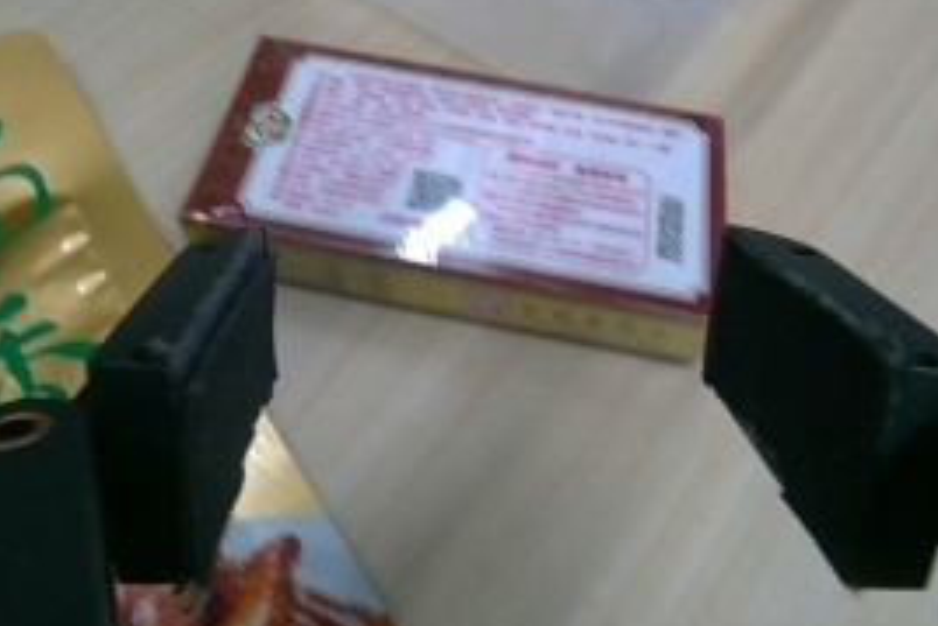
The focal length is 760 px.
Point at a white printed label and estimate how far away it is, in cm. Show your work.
Location: (460, 169)
Opposite edges: (266, 139), (707, 218)
Apparent span = sqrt((707 - 266)^2 + (218 - 139)^2) = 448 px
Real span: about 10.3 cm
Depth = focal length * real span / apparent span = 760 * 10.3 / 448 = 17.5 cm
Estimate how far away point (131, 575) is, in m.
0.074
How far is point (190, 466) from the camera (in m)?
0.072
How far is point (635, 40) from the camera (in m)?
0.179
